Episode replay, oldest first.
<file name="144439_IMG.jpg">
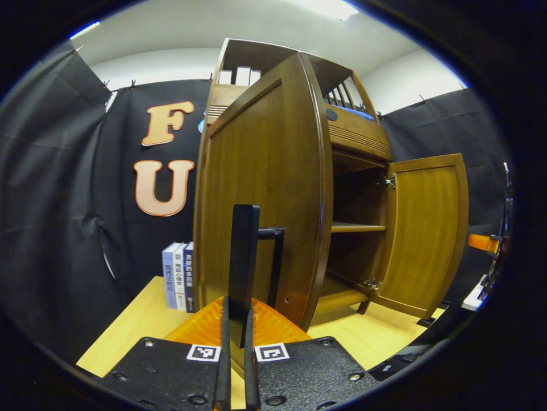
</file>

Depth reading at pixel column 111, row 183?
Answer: About 230 mm.
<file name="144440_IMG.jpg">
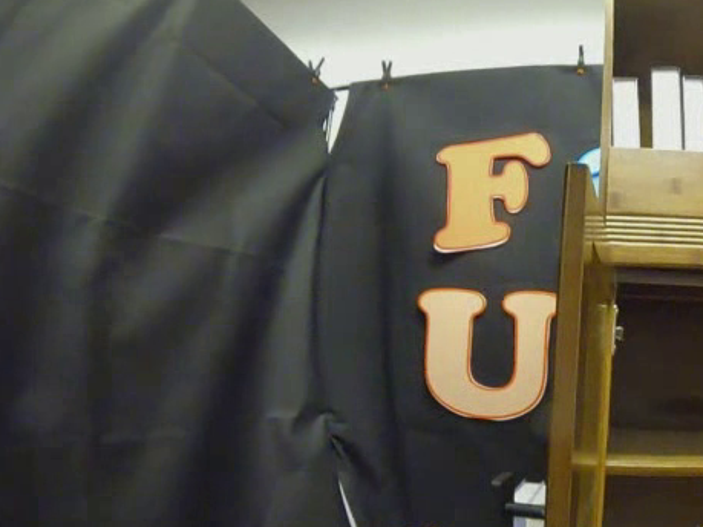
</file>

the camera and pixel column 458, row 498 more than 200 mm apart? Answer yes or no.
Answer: Yes.
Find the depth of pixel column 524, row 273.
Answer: About 334 mm.
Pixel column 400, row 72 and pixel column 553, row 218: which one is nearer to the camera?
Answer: Pixel column 553, row 218.
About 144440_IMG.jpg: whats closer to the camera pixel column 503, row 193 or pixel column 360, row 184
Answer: Pixel column 503, row 193.
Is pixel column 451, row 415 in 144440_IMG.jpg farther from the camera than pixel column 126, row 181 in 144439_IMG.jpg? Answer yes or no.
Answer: Yes.
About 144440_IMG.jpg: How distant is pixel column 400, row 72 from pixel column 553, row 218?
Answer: About 262 mm.
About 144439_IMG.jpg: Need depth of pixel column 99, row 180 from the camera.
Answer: About 216 mm.
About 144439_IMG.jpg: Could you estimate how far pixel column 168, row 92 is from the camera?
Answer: About 250 mm.
